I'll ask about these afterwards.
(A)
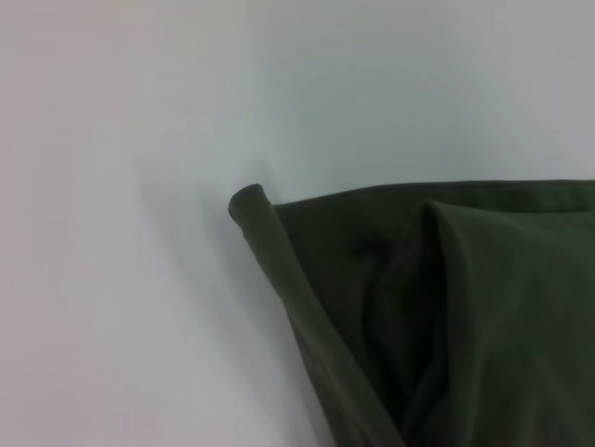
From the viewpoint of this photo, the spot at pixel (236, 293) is 8.3 in away.
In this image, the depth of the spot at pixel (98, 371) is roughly 7.3 in.
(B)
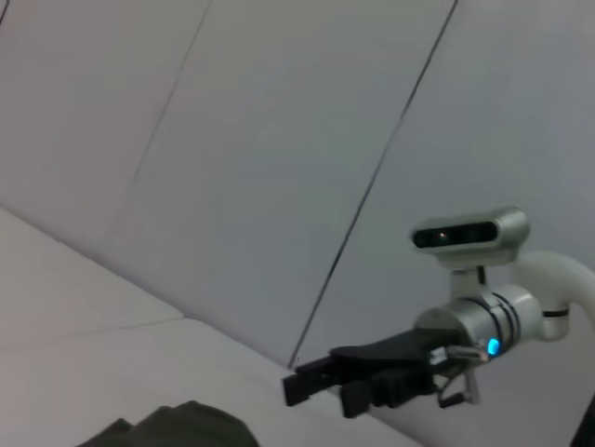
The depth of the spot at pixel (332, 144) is 34.2 in.
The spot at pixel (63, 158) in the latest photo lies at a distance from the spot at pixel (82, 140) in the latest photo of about 1.9 in.
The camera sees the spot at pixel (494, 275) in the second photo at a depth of 30.5 in.
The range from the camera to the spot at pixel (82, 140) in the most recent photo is 39.5 in.
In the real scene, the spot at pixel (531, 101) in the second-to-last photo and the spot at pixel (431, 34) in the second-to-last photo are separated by 2.6 in, point to point.
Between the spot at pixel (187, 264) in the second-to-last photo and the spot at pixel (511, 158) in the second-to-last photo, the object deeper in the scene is the spot at pixel (511, 158) in the second-to-last photo.
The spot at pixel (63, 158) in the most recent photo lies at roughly 39.9 in from the camera.
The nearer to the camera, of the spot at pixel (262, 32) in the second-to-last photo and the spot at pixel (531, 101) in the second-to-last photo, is the spot at pixel (262, 32) in the second-to-last photo.
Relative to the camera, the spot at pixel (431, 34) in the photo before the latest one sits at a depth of 12.0 in.
